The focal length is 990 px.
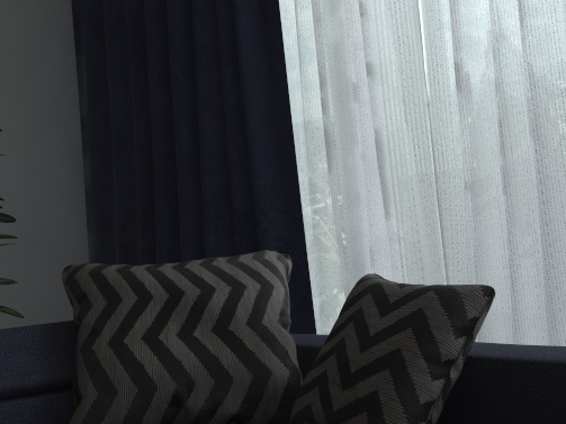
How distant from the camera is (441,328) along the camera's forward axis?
199 cm

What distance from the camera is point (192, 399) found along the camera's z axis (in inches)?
90.4

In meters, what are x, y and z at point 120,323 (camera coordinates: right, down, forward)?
(-0.39, 0.26, 2.38)

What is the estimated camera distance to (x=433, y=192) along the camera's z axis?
2982 mm

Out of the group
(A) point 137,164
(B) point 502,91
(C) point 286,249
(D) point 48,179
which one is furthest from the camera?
(D) point 48,179

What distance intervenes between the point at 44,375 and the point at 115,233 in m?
2.15

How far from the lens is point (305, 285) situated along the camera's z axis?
11.2 ft

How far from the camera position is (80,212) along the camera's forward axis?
15.3 ft

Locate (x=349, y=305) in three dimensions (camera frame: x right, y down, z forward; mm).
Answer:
(147, 207, 2248)

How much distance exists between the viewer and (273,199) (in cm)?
351

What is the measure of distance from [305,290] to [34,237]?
164cm

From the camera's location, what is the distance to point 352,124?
3297 mm

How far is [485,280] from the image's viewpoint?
2819 millimetres

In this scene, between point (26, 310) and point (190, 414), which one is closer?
point (190, 414)

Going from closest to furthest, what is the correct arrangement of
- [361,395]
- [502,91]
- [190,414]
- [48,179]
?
[361,395], [190,414], [502,91], [48,179]

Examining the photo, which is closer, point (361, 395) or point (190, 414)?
point (361, 395)

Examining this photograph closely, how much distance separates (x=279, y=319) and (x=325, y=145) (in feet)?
3.35

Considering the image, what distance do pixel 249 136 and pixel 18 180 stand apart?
4.71 feet

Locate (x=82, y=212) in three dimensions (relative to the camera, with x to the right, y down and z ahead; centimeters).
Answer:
(-95, 0, 468)

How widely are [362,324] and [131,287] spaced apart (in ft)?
2.01

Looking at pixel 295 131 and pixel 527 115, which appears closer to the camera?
pixel 527 115

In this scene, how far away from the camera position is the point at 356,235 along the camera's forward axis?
129 inches

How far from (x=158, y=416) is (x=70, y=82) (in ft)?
8.92
